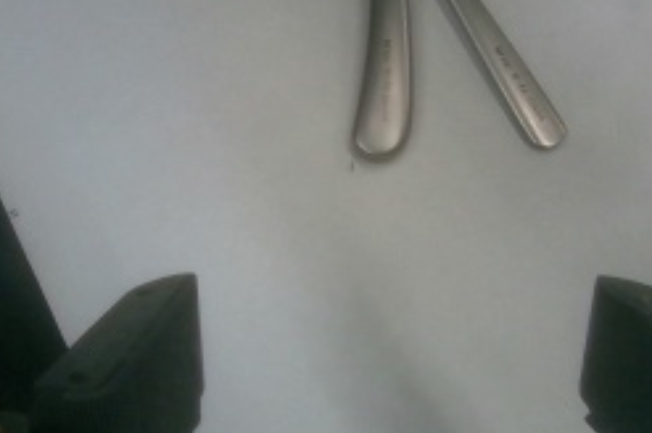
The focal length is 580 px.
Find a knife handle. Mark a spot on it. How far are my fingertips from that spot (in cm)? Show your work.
Where the fingertips would meet: at (385, 303), depth ≈ 11.2 cm
Knife handle: at (381, 130), depth ≈ 18.3 cm
Forward = object depth - fingertip depth = 18.3 - 11.2 = 7.1 cm
Right of the fingertips ≈ 0.4 cm
Down from the fingertips ≈ -5.1 cm
Distance = sqrt(forward^2 + right^2 + down^2) = sqrt(7.1^2 + 0.4^2 + (-5.1)^2) = 8.8 cm
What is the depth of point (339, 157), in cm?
18.5
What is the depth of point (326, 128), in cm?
18.8
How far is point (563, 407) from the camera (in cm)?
16.5
